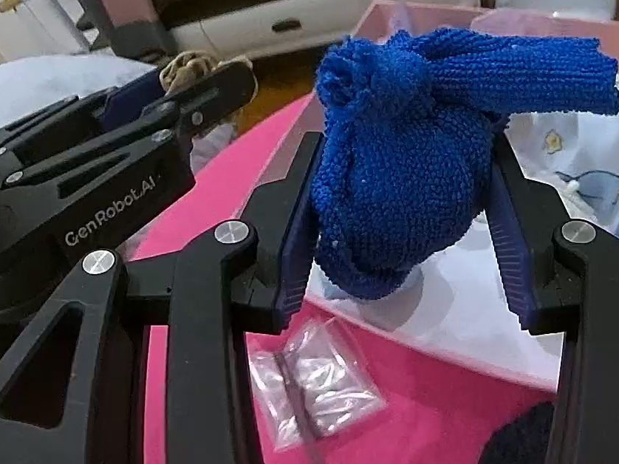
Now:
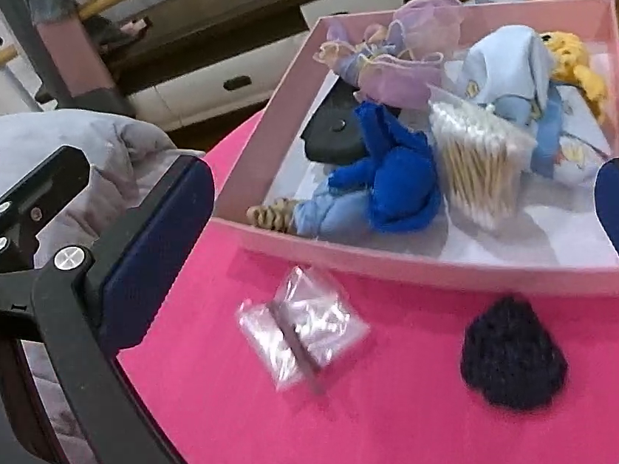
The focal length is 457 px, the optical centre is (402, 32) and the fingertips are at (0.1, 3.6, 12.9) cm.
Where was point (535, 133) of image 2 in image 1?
out of view
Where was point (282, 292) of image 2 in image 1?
[294, 341]
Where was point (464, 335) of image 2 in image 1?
[489, 435]
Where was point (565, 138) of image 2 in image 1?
out of view
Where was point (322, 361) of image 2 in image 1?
[325, 429]
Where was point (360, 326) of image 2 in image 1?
[374, 398]
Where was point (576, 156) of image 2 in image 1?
out of view
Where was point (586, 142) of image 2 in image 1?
out of view
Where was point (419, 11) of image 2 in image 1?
[502, 21]
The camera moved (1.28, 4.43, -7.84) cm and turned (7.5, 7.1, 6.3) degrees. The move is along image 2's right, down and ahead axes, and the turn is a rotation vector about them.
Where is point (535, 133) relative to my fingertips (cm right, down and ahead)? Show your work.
In image 1: out of view, so can't triangulate
Depth ~ 27.9 cm
Right of the camera ~ 8.5 cm
Down from the camera ~ 6.4 cm
From the fingertips = (right, down, depth) - fingertips = (8.5, 6.4, 27.9) - (0.1, 3.6, 12.9) = (8.4, 2.8, 15.0) cm
Is that point where the fingertips would close? no
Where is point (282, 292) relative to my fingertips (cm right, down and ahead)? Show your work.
In image 1: (294, 341)
Lens distortion: too large to triangulate
Depth ~ 26.0 cm
Right of the camera ~ -7.9 cm
Down from the camera ~ 17.2 cm
From the fingertips = (right, down, depth) - fingertips = (-7.9, 17.2, 26.0) - (0.1, 3.6, 12.9) = (-8.0, 13.6, 13.1) cm
Is that point where the fingertips would close? no
